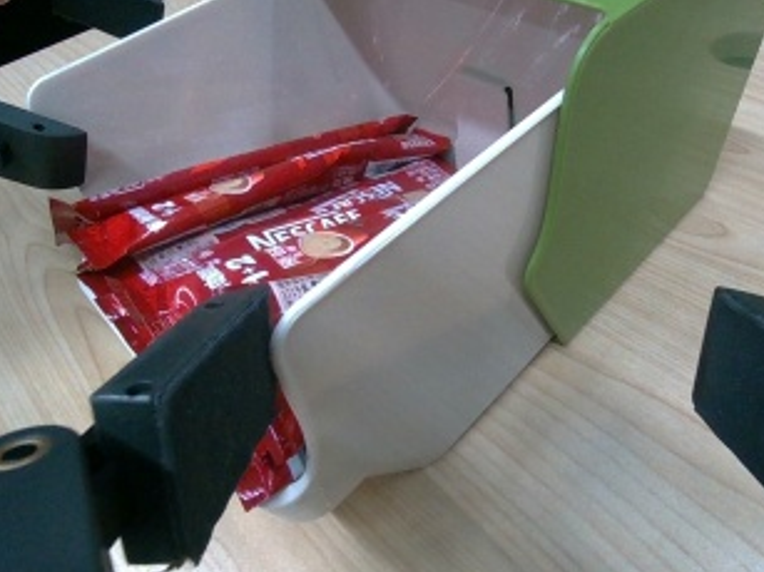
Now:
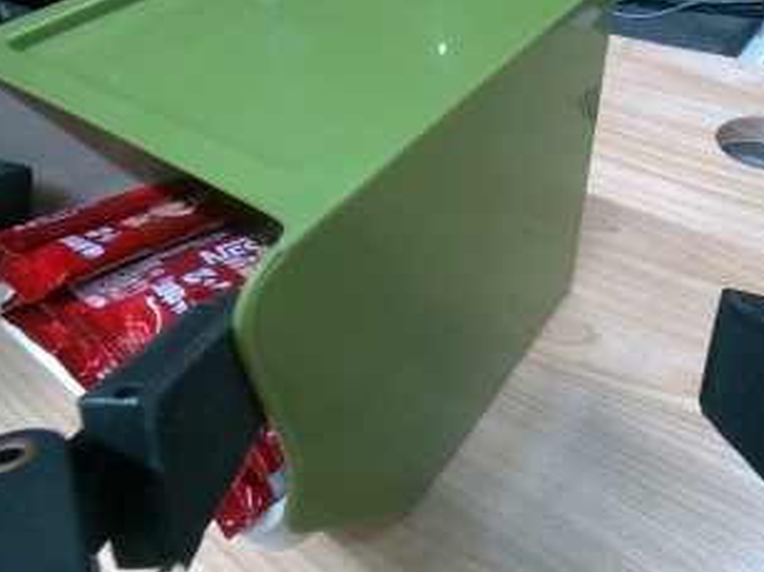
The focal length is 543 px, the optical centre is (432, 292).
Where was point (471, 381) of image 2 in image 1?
[634, 236]
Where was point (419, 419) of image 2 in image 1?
[602, 245]
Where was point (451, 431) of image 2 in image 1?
[609, 279]
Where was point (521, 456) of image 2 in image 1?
[662, 314]
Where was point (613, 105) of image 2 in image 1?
hidden
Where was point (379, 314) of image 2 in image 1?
[621, 119]
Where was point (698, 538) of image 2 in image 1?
out of view
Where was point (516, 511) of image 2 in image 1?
[658, 351]
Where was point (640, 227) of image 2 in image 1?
out of view
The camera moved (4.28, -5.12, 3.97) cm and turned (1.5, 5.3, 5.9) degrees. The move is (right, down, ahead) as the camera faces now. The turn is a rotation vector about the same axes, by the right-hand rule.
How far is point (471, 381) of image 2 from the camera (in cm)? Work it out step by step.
In image 1: (634, 236)
Lens distortion: small
With the camera's turn undone = (634, 236) rotated by (-1.5, -5.3, -5.9) degrees = (572, 234)
Shift in y = 234 - 381 = -147 px
Pixels from centre = 234 - 292 = -58 px
Depth = (focal length * move down - pixels from centre * move ahead) / shift = (543 * (-5.12) - (-58) * 3.97) / (-147) = (-2780.16 - (-230.26)) / (-147) = -2549.9 / (-147) = 17.3 cm
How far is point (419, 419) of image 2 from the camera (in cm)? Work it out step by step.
In image 1: (602, 245)
Lens distortion: small
With the camera's turn undone = (602, 245) rotated by (-1.5, -5.3, -5.9) degrees = (543, 246)
Shift in y = 246 - 419 = -173 px
Pixels from centre = 246 - 292 = -46 px
Depth = (focal length * move down - pixels from centre * move ahead) / shift = (543 * (-5.12) - (-46) * 3.97) / (-173) = (-2780.16 - (-182.62)) / (-173) = -2597.54 / (-173) = 15.0 cm
